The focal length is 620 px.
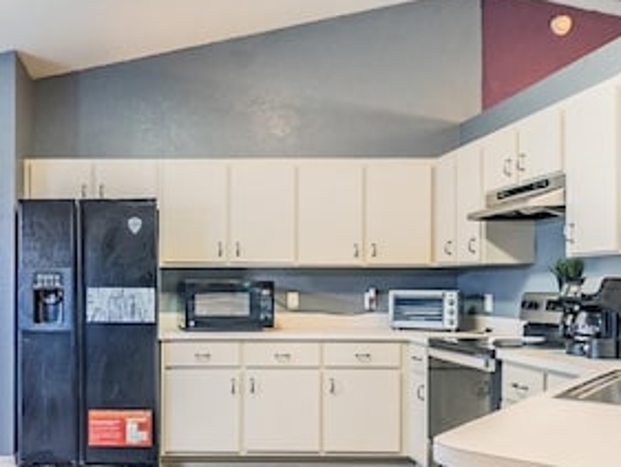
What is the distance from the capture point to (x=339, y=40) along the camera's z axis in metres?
5.16

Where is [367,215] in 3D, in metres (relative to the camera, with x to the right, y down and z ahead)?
(0.36, -0.11, 4.77)

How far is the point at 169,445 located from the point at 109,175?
1.97 m

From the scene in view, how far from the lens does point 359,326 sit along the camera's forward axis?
4901 millimetres

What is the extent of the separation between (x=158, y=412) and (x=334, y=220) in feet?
6.15

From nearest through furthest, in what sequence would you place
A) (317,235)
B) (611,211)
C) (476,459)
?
1. (476,459)
2. (611,211)
3. (317,235)

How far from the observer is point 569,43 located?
5.29 m

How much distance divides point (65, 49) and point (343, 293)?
2.71 meters

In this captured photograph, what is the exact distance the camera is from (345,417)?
4.26 metres

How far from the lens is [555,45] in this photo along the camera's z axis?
5.31 metres

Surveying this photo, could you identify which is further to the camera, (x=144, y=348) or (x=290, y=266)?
(x=290, y=266)

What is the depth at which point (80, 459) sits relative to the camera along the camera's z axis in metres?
3.79

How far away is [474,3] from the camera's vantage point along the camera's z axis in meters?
5.34

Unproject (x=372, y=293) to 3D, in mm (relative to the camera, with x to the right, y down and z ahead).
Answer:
(420, 470, 4924)

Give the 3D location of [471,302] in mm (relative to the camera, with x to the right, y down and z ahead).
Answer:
(1117, 531, 4955)

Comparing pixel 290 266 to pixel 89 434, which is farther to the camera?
pixel 290 266

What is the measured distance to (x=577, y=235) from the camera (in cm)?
345

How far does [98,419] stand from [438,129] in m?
3.34

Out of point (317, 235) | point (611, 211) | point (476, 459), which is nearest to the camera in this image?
point (476, 459)

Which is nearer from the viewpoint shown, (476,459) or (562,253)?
(476,459)

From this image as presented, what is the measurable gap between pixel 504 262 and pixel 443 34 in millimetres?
1954

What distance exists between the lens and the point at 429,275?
5062mm

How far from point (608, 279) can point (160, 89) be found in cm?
324
